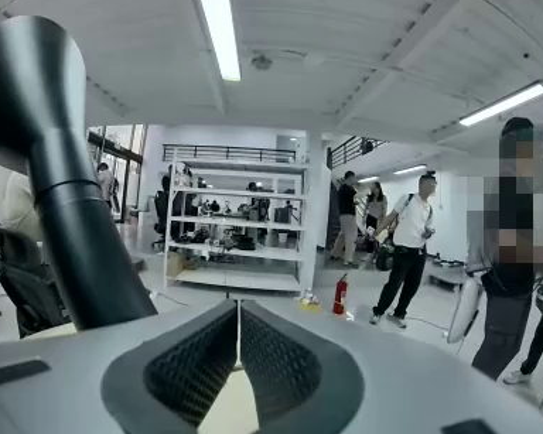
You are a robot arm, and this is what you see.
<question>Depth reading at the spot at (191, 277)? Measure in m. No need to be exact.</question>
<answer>3.0</answer>
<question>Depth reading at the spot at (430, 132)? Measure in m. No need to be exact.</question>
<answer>3.7</answer>
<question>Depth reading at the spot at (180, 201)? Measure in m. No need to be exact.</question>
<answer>3.2</answer>
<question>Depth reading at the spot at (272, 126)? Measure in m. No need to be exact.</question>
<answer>3.5</answer>
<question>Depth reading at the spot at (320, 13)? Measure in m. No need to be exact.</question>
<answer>1.4</answer>
